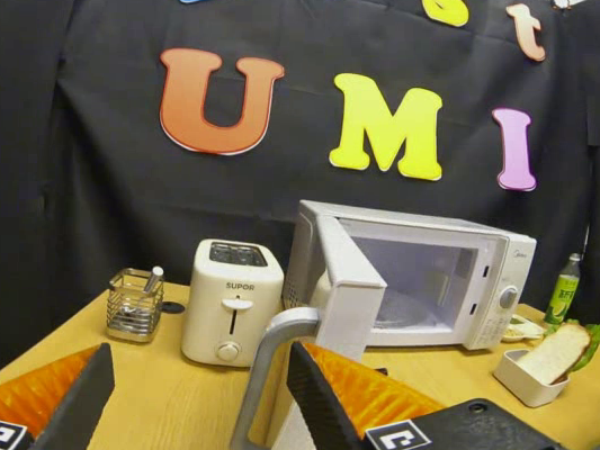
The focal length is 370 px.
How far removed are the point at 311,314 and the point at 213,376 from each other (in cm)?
29.7

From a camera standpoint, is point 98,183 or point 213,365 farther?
point 98,183

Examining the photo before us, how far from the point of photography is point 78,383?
93 mm

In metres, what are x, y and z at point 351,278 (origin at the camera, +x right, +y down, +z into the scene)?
(0.029, 0.033, 0.196)

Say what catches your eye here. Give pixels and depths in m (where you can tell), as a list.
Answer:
- white tray (525,383)
- green bottle (563,293)
- microwave door (337,325): 0.194 m
- little wire basket (136,304)
- white toaster (232,300): 0.439 m

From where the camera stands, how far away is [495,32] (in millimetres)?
990

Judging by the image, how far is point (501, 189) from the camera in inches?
41.30

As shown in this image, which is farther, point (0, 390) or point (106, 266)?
point (106, 266)

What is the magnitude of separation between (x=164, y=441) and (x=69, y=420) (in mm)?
280

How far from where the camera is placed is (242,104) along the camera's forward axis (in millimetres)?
862

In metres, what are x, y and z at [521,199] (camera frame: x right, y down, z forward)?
(0.773, -0.075, 1.069)

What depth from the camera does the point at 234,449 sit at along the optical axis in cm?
24.6

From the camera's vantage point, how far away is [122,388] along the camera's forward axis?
34.9 cm

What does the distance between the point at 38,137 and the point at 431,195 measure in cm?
105.6

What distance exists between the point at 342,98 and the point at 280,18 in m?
0.315

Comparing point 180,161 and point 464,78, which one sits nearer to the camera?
point 180,161

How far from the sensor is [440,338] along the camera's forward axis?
0.596 meters

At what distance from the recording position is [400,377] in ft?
1.636
